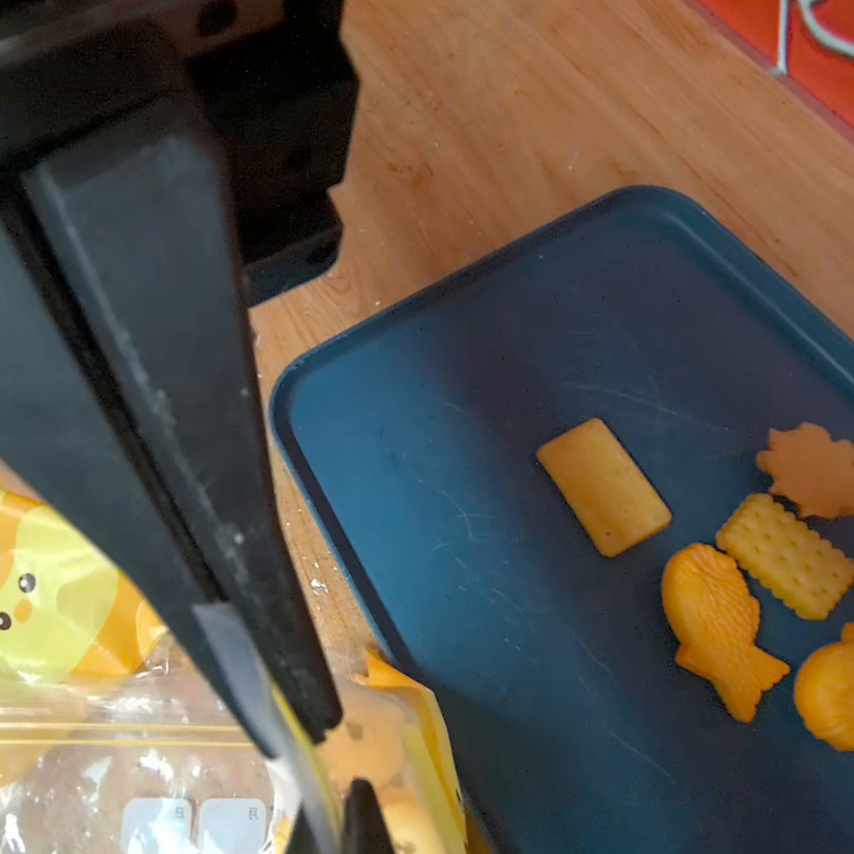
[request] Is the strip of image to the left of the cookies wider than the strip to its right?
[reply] yes
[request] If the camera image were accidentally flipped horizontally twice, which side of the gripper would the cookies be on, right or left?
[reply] right
